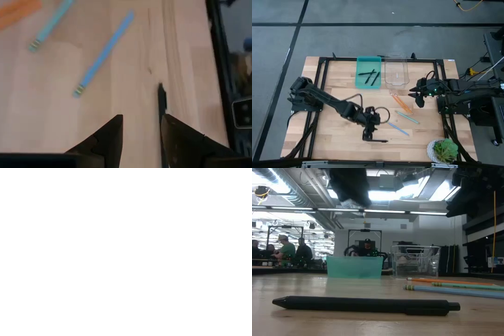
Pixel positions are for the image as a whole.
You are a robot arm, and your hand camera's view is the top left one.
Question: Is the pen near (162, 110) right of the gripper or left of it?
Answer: Right

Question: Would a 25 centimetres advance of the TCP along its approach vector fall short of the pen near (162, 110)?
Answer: No

